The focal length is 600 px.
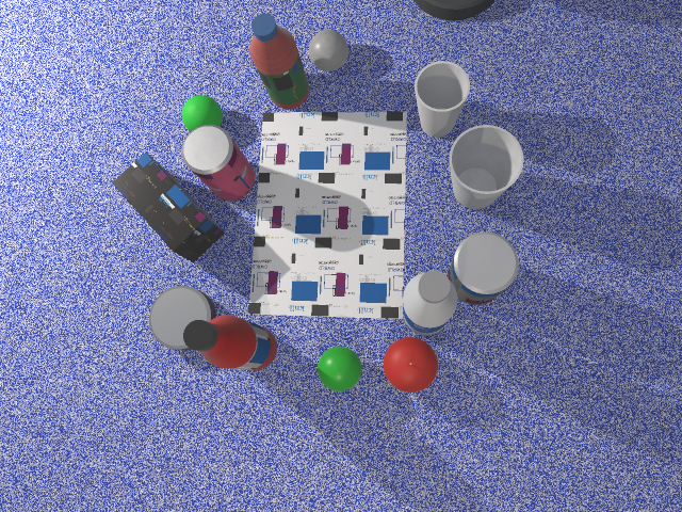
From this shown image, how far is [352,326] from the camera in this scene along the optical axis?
80.2 centimetres

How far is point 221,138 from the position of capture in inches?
29.31

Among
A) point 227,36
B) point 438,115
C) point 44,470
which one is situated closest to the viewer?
point 438,115

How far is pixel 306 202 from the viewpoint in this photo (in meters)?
0.844

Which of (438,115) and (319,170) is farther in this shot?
(319,170)

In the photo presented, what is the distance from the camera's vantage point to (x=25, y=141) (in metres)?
0.910

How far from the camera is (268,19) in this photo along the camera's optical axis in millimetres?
720

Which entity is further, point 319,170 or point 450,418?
point 319,170

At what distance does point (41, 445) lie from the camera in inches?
31.99

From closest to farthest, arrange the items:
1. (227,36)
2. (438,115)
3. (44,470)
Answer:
(438,115) < (44,470) < (227,36)

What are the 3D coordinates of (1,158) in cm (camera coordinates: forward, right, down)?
(90.9, -51.6, -14.8)

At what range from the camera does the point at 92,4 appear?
948mm

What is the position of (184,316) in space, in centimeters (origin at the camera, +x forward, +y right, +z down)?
(79.2, -20.7, 8.0)

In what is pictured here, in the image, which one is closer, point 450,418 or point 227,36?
point 450,418

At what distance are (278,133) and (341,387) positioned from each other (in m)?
0.375

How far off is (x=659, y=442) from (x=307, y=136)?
0.609m

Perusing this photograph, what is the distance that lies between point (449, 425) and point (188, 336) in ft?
1.198

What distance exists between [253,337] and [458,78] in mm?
415

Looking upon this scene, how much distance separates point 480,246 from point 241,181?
0.329 metres

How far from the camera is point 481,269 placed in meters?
0.690

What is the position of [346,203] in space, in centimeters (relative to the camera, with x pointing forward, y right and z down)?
(83.8, 0.8, -7.4)

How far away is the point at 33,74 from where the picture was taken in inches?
36.74

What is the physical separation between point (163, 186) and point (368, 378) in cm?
36.9
